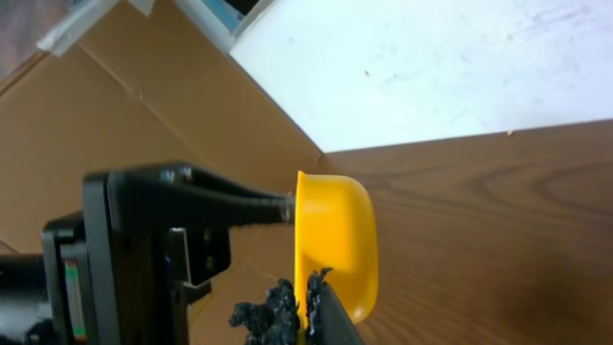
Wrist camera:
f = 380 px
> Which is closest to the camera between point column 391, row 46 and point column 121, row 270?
Point column 121, row 270 sits closer.
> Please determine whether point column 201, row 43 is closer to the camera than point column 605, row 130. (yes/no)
No
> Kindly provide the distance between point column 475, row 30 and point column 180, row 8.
Somewhere around 65.7 cm.
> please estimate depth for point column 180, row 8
Point column 180, row 8 sits about 85.0 cm away.
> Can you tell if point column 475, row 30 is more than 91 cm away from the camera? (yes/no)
No
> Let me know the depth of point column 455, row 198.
52.7 cm or so.
